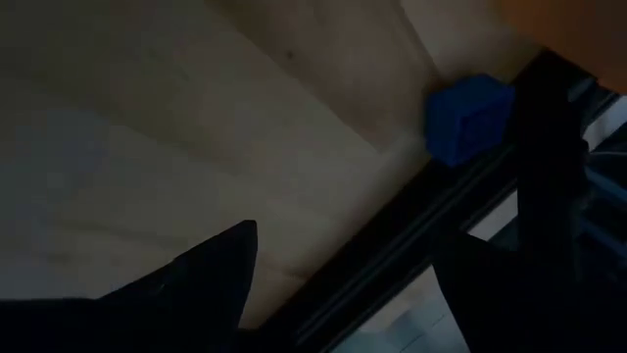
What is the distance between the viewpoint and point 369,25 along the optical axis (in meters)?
0.112

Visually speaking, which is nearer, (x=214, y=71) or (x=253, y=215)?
(x=214, y=71)

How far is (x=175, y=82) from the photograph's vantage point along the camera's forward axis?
0.096 metres

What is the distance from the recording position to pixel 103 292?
137mm

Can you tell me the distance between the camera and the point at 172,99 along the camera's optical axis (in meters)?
0.098

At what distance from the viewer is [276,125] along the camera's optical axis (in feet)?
0.398

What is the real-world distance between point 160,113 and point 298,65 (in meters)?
0.048

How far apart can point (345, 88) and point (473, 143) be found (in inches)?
2.84

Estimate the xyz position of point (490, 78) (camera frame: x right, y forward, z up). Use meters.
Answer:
(0.082, 0.149, 0.047)

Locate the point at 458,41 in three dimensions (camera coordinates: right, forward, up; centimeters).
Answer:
(6.0, 13.5, 5.8)

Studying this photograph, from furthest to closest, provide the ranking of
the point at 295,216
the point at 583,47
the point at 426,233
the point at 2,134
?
1. the point at 426,233
2. the point at 295,216
3. the point at 583,47
4. the point at 2,134

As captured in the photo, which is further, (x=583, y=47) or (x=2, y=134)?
(x=583, y=47)

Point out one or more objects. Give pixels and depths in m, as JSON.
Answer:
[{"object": "black frame rail", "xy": [392, 260], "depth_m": 0.199}]

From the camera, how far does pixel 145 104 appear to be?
9.6 cm

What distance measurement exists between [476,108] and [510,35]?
0.139 feet

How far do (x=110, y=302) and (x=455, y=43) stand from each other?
14.6cm

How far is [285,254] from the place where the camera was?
17.9cm

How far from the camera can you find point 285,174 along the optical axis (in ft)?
0.456
